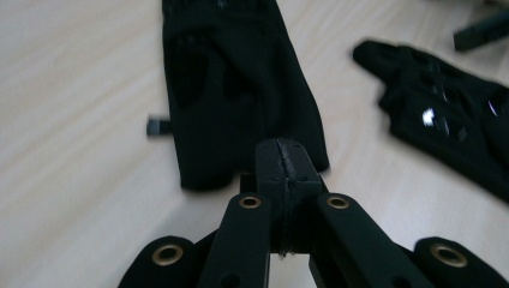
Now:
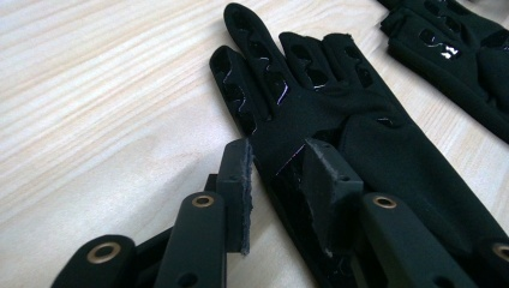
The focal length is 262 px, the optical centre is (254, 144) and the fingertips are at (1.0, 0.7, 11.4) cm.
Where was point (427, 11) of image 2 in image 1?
[423, 85]
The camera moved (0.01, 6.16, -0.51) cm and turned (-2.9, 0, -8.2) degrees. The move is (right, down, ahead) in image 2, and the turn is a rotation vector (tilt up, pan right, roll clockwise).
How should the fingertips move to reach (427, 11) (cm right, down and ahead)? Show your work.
Same point in image 1: (423, 85)
Lens distortion: small
Corrected for the turn = (423, 85) rotated by (2.9, 0, 8.2) degrees = (432, 96)
Disparity in y = 96 - 11 = 85 px
Pixels from centre = 96 - 144 = -48 px
Depth = (focal length * move down - pixels from centre * move ahead) / disparity = (262 * 6.16 - (-48) * (-0.51)) / 85 = (1613.92 - 24.48) / 85 = 1589.44 / 85 = 18.7 cm
Right of the camera ~ 12.5 cm
Down from the camera ~ -9.6 cm
Offset = (right, down, depth) - fingertips = (12.5, -9.6, 18.7) - (1.0, 0.7, 11.4) = (11.5, -10.3, 7.3) cm
Would closing now pinch that exact spot? no
